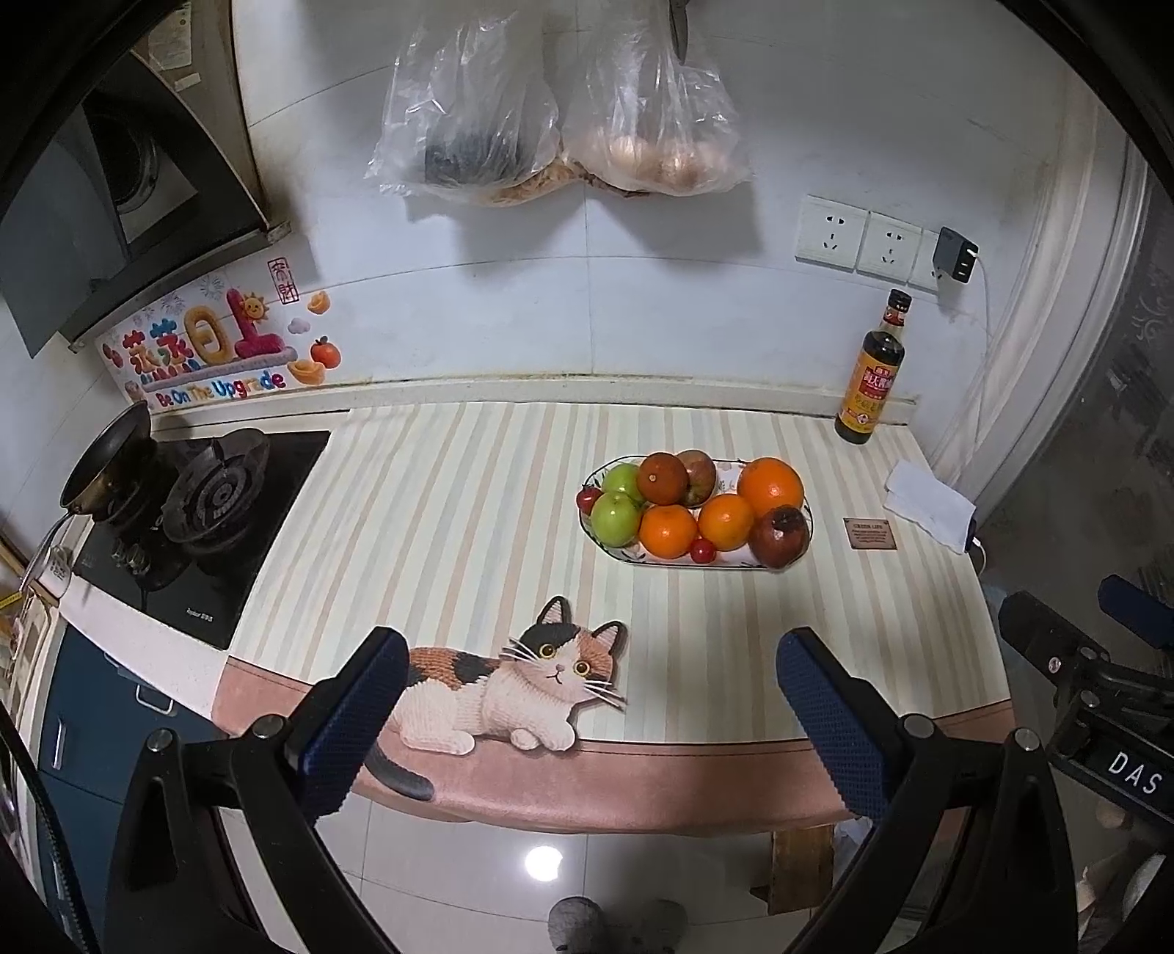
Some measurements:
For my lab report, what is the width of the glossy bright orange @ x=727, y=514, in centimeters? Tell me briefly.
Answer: Probably around 5.8 centimetres.
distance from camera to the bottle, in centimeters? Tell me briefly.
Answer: The depth is 49.4 centimetres.
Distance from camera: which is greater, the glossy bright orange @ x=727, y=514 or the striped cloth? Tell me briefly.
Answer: The farther one is the striped cloth.
